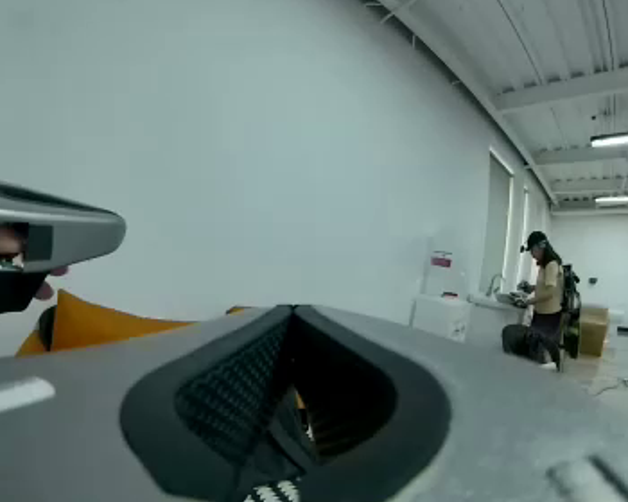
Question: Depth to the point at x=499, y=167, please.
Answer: Around 2.8 m

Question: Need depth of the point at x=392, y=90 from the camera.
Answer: Around 1.5 m

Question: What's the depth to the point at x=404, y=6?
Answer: Around 1.2 m

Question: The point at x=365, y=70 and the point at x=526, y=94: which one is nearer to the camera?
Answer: The point at x=365, y=70

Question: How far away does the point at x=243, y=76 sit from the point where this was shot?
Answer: Around 1.0 m

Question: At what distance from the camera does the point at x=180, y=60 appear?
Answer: Around 0.8 m

